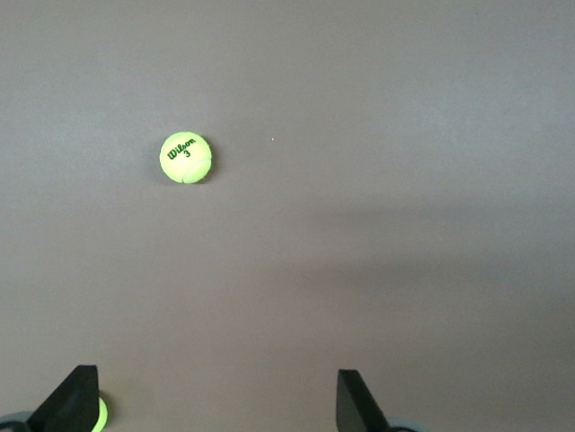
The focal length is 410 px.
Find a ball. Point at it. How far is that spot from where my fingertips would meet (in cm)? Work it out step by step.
Where the fingertips would meet: at (218, 392), depth ≈ 16.4 cm
Ball: at (185, 156), depth ≈ 51.7 cm
Ahead = object depth − fingertip depth = 51.7 − 16.4 = 35.3 cm
Right of the fingertips ≈ -6.4 cm
Down from the fingertips ≈ -16.7 cm
Distance = √(ahead² + right² + down²) = √(35.3² + (-6.4)² + (-16.7)²) = 39.6 cm
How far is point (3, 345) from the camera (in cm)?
62.7
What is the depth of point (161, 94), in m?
0.565
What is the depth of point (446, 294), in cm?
61.3
